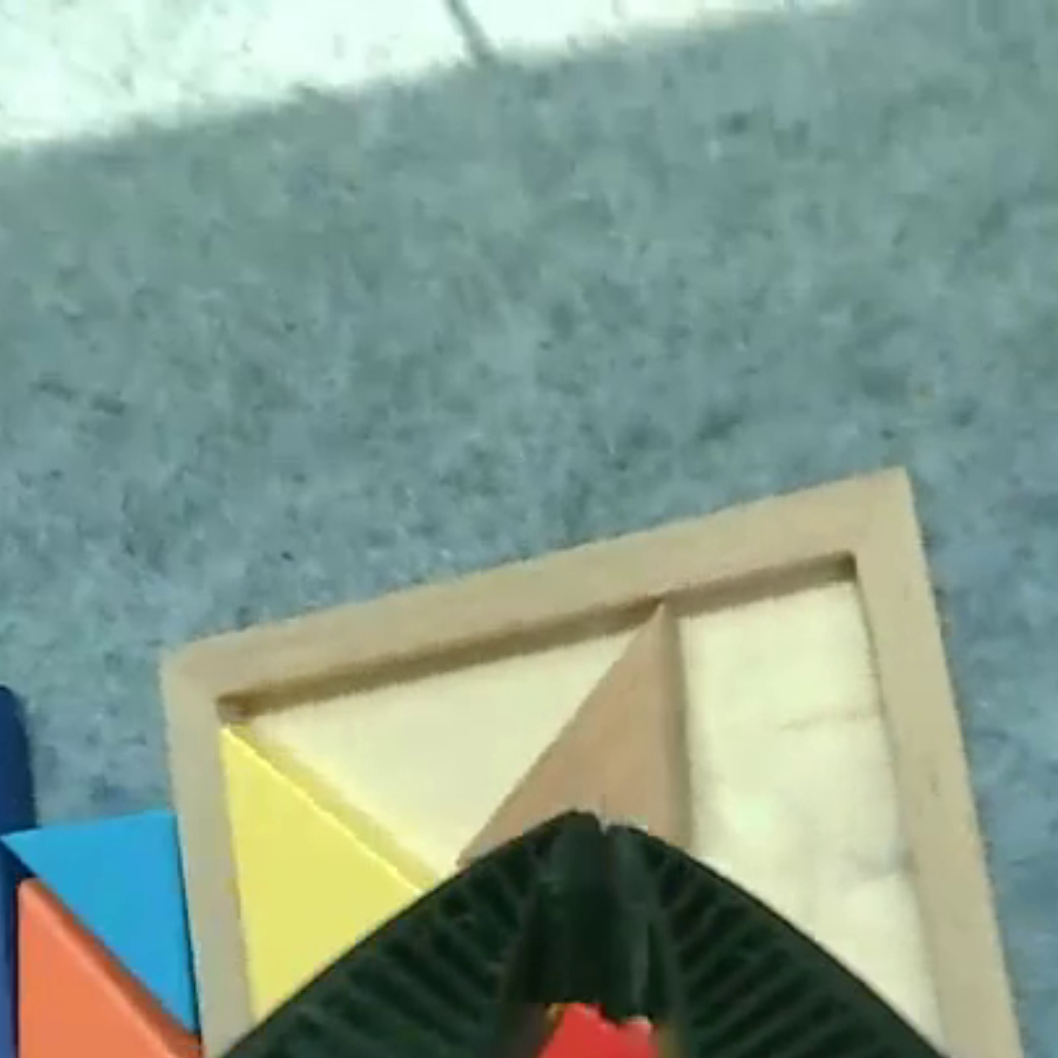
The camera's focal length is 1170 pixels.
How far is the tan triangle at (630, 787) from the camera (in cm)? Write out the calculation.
Actual size ≈ 2.4 cm
Opposite edges: (561, 732), (688, 833)
Apparent size = √((688 - 561)² + (833 - 732)²) = 162 px
Distance from the camera = focal length · actual size / apparent size = 1170 · 2.4 / 162 = 17.3 cm
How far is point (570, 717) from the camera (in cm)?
17.6
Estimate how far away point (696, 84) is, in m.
0.183
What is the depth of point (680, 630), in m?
0.174
